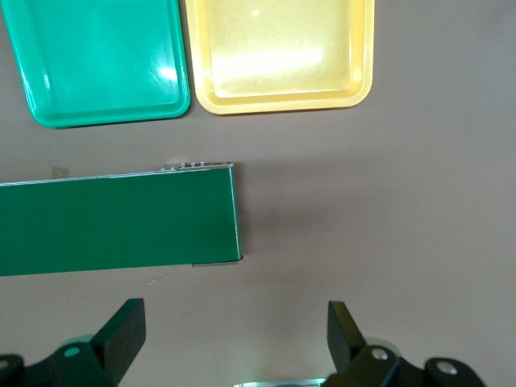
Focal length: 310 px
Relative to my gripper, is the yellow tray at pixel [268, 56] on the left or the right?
My answer: right.

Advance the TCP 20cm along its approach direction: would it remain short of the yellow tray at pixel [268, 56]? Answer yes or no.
Yes

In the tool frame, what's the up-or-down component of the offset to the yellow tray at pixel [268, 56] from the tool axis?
Just 23.6cm up.

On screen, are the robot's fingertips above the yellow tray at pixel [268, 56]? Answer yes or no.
No.

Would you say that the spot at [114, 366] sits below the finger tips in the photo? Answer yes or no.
Yes.

